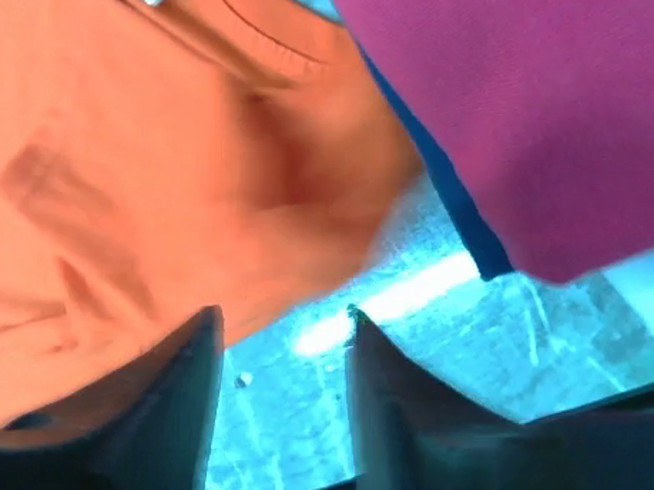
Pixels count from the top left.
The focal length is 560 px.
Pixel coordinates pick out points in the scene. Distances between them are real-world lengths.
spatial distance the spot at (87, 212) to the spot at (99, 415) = 23.1 centimeters
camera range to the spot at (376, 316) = 25.1 centimeters
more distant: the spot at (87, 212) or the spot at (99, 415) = The spot at (87, 212)
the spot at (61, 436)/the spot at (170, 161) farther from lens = The spot at (170, 161)
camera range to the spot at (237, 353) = 29.1 centimeters
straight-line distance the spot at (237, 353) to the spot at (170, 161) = 10.4 centimeters
